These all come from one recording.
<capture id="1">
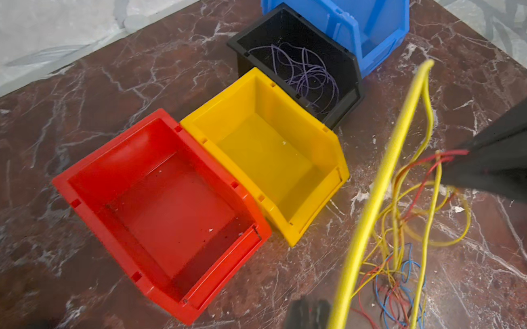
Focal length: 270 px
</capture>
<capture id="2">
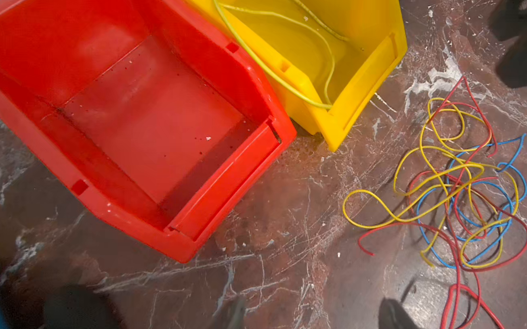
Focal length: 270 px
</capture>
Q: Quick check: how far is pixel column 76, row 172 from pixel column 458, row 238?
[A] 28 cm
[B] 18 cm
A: A
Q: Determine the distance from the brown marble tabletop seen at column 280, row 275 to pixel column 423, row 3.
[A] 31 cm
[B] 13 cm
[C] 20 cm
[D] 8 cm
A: A
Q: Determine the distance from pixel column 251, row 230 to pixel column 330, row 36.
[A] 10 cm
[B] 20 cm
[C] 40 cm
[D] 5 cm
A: B
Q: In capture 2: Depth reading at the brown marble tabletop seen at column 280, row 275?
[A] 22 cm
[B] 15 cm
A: A
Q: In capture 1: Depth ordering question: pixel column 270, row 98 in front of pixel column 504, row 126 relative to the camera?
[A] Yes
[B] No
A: B
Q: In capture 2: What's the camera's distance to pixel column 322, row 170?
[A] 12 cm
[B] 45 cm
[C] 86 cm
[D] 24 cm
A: D
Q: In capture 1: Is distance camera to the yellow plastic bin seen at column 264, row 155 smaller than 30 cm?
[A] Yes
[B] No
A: B
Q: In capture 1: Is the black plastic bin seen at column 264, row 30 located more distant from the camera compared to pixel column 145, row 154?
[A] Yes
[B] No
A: A
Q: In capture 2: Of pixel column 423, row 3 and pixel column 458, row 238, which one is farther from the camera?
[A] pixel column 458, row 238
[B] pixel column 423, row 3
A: B
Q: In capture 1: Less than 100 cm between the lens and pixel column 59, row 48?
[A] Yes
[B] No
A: A
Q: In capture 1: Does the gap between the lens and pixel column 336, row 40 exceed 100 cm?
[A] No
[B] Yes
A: A
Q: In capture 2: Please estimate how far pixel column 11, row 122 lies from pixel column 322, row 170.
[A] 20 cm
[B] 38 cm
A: A
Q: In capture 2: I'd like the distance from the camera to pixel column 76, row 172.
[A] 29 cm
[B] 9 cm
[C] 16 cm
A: C
